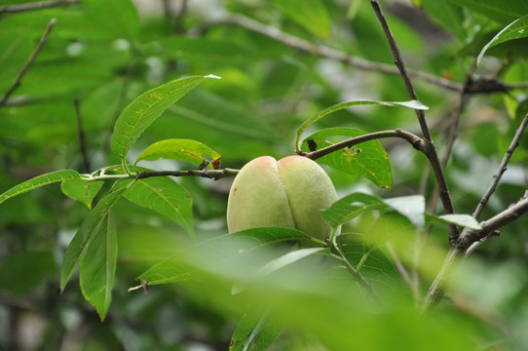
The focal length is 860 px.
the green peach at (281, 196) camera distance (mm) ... 404
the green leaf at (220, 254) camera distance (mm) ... 372
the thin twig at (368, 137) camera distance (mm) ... 409
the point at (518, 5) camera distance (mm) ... 477
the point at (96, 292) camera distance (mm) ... 433
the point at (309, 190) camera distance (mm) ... 406
